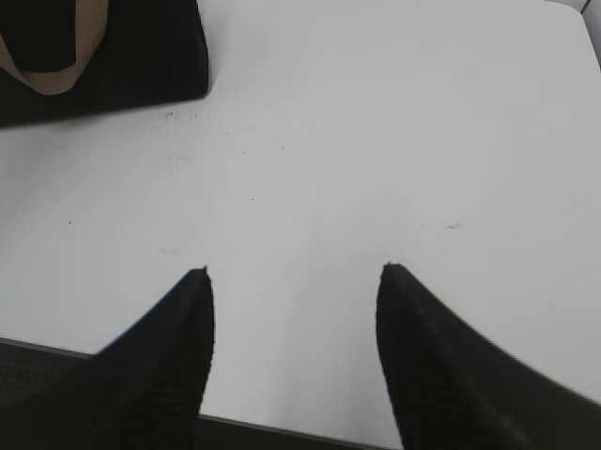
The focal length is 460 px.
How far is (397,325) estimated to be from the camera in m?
0.104

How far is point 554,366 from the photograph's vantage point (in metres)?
0.340

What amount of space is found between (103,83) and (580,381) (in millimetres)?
462

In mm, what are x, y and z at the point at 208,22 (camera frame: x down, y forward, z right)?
(-217, 543, -110)

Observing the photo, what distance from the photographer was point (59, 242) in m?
0.376

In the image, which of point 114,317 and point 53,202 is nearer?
point 114,317

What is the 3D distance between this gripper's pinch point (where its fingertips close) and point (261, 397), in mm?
224

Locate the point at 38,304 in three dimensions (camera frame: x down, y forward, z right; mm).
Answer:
(72, 346, -196)

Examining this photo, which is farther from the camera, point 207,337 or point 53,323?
point 53,323

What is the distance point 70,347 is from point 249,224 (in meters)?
0.159

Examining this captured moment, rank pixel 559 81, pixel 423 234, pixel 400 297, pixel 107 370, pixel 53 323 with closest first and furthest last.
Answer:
pixel 107 370
pixel 400 297
pixel 53 323
pixel 423 234
pixel 559 81

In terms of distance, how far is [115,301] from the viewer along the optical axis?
1.148 ft

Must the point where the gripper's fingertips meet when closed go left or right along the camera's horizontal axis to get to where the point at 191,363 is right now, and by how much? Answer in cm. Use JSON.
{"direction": "left", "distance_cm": 2.2}

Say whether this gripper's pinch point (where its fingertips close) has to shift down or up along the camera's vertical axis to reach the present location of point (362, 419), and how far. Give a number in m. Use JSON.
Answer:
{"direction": "down", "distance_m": 0.118}

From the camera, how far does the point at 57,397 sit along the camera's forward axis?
0.065 meters

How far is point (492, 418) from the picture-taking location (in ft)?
0.202

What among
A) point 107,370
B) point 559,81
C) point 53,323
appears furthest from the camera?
point 559,81

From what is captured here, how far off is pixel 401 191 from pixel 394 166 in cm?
2.9

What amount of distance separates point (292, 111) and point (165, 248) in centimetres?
19.1

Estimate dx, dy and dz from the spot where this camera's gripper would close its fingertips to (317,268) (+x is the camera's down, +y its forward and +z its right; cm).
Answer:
(2.4, 25.2, 1.4)

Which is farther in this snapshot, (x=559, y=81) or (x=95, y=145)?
(x=559, y=81)

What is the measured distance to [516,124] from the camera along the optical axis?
1.556ft

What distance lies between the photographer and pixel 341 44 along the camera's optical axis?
53.2 centimetres

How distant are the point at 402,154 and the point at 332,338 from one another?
0.642 feet

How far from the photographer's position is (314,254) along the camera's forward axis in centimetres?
38.0

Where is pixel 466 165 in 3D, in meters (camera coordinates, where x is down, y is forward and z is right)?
(-0.041, 0.441, 0.156)

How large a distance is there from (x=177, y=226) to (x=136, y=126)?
0.125 meters
